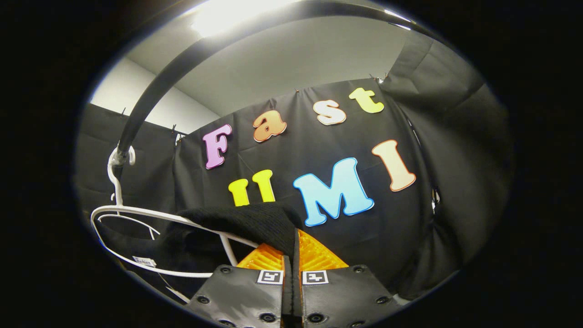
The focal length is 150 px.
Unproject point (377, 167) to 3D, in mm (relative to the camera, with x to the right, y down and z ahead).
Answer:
(430, -1, 652)

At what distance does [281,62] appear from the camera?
1.543 metres

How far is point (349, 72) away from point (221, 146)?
7.754 ft

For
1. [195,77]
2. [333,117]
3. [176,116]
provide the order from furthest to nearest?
[176,116] > [195,77] > [333,117]

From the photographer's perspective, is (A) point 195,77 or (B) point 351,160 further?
(A) point 195,77

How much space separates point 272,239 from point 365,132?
2.645 ft

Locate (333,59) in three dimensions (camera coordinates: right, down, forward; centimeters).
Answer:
(61.4, -183.4, 154.6)

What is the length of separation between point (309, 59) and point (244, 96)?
1.259 m

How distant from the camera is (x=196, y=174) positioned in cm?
89.2

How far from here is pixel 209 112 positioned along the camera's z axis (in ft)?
7.371

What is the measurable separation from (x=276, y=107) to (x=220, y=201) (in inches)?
31.67

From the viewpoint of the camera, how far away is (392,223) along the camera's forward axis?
543 millimetres

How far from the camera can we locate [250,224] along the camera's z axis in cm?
11.4

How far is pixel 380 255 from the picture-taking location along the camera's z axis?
1.641 feet

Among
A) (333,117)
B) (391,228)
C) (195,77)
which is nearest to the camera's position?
(391,228)

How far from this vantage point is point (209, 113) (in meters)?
2.264

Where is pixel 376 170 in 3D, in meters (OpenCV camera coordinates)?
(0.424, 0.015, 0.648)

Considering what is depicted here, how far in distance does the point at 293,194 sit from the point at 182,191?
0.813 m

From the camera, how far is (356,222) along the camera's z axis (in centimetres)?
59.9

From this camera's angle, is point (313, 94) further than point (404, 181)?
Yes

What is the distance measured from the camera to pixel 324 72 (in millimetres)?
1827

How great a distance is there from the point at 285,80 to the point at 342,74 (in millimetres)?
981

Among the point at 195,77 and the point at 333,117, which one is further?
the point at 195,77
